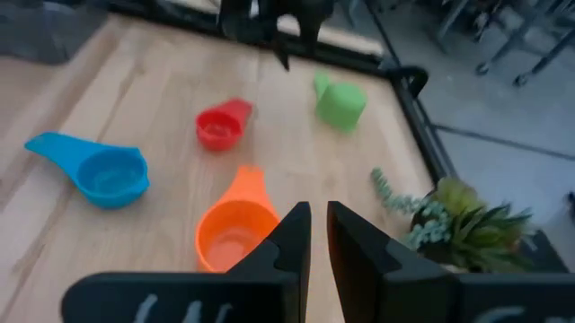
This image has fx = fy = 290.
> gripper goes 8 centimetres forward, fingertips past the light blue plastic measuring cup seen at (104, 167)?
No.
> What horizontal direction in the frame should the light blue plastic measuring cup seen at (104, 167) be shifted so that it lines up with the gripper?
Right.
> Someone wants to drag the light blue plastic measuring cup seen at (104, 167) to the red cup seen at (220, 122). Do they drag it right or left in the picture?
Right.
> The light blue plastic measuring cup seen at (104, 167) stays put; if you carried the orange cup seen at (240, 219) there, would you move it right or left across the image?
Left.
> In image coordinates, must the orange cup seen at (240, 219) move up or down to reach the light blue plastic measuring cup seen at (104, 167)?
Up.
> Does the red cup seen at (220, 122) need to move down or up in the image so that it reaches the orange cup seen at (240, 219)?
Down.
